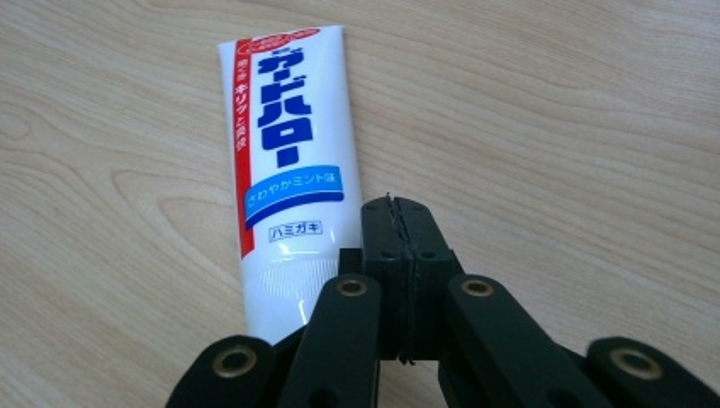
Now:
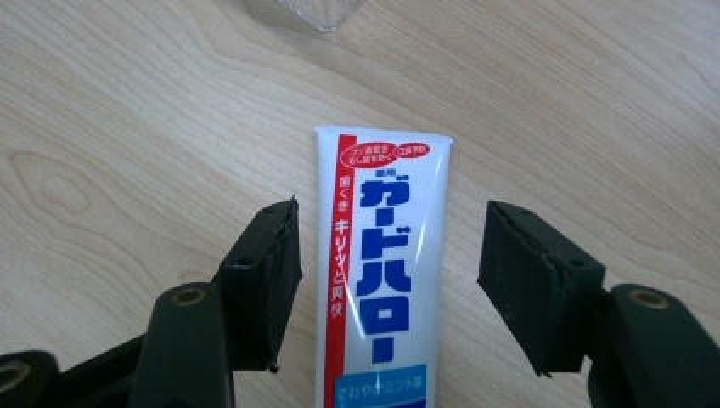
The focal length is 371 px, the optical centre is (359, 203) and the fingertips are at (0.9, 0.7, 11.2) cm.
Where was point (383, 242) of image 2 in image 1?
[281, 89]
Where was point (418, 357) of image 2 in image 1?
[329, 160]
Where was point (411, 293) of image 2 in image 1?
[313, 114]
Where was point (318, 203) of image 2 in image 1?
[222, 83]
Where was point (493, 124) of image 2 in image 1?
[402, 18]
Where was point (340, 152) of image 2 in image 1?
[238, 48]
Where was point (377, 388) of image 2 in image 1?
[285, 184]
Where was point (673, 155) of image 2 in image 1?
[577, 15]
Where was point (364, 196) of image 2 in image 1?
[261, 67]
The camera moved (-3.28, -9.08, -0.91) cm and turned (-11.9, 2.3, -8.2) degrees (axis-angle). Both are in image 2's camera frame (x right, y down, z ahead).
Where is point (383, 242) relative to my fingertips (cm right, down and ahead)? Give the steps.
In image 1: (281, 89)
Lens distortion: small
Without the rotation = (281, 89) rotated by (11.9, -2.3, 8.2) degrees = (282, -16)
Shift in y = -16 - 242 = -258 px
Pixels from centre = -16 - 203 = -219 px
Depth = (focal length * move down - pixels from centre * move ahead) / shift = (371 * (-9.08) - (-219) * (-0.91)) / (-258) = (-3368.68 - 199.29) / (-258) = -3567.97 / (-258) = 13.8 cm
Right of the camera = (x - centre x) * depth / focal length = (383 - 359) * 13.8 / 371 = 0.9 cm
Down from the camera = (y - centre y) * depth / focal length = (242 - 203) * 13.8 / 371 = 1.5 cm
Offset = (right, down, depth) - fingertips = (0.9, 1.5, 13.8) - (0.9, 0.7, 11.2) = (0.0, 0.8, 2.6) cm
Would closing now pinch that exact spot? no
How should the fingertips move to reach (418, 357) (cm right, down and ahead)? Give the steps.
In image 1: (329, 160)
Lens distortion: small
Without the rotation = (329, 160) rotated by (11.9, -2.3, 8.2) degrees = (325, 73)
Shift in y = 73 - 357 = -284 px
Pixels from centre = 73 - 203 = -130 px
Depth = (focal length * move down - pixels from centre * move ahead) / shift = (371 * (-9.08) - (-130) * (-0.91)) / (-284) = (-3368.68 - 118.3) / (-284) = -3486.98 / (-284) = 12.3 cm
Right of the camera = (x - centre x) * depth / focal length = (418 - 359) * 12.3 / 371 = 2.0 cm
Down from the camera = (y - centre y) * depth / focal length = (357 - 203) * 12.3 / 371 = 5.1 cm
Offset = (right, down, depth) - fingertips = (2.0, 5.1, 12.3) - (0.9, 0.7, 11.2) = (1.1, 4.4, 1.1) cm
Would closing now pinch that exact spot? no
